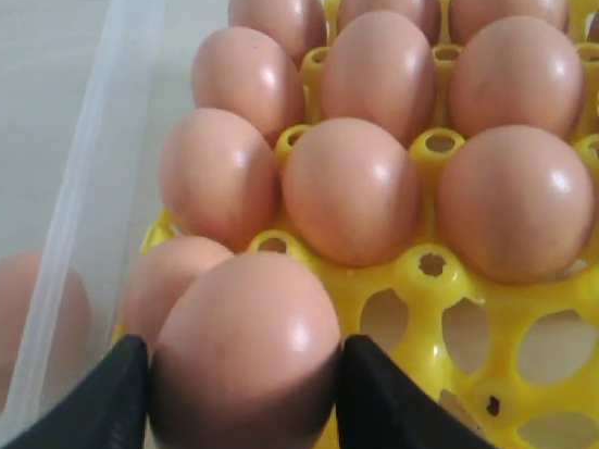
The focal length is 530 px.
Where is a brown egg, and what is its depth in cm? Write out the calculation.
Location: (245, 369)
Edge pixels: (152, 365), (333, 386)
Apparent span = sqrt((333 - 152)^2 + (386 - 365)^2) = 182 px
Actual span ≈ 3.7 cm
Distance from the camera = focal length * actual span / apparent span = 530 * 3.7 / 182 = 10.8 cm
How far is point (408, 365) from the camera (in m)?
0.157
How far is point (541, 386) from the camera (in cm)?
15.6
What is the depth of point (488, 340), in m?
0.168
